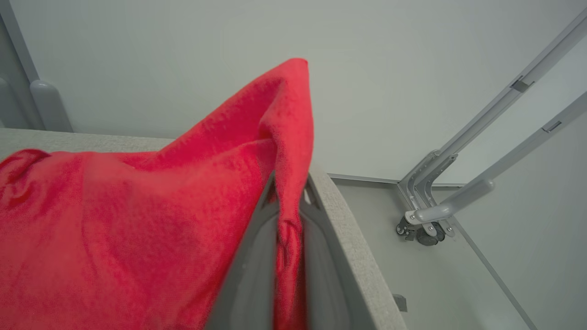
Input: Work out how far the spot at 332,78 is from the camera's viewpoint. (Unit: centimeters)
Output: 47.7 centimeters
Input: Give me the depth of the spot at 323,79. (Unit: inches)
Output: 18.7 inches
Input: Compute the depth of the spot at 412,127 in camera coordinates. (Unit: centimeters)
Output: 65.0 centimeters
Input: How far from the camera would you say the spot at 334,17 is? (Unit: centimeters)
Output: 38.5 centimeters
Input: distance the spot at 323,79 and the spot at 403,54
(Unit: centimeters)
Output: 17.7 centimeters
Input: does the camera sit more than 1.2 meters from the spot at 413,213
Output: no
